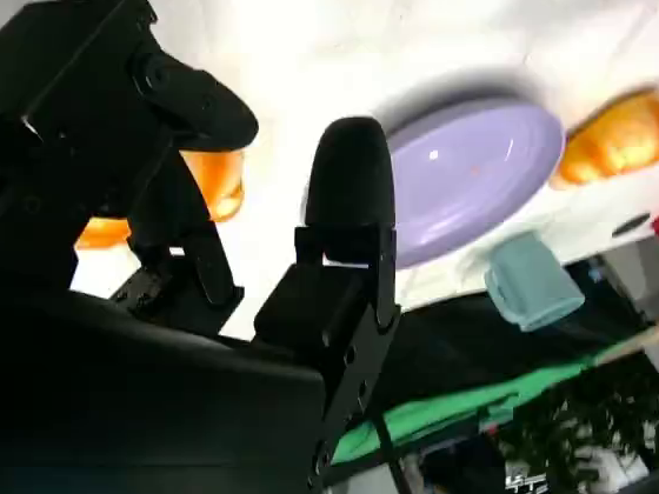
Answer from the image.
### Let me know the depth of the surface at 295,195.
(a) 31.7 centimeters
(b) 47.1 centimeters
a

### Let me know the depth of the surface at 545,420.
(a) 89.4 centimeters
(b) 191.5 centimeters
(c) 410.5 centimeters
c

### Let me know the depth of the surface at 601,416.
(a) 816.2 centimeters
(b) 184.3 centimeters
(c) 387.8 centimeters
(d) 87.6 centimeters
c

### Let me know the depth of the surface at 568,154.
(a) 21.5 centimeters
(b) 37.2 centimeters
b

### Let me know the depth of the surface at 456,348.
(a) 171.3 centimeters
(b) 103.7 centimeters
b

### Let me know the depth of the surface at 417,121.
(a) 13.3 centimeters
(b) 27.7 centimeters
b

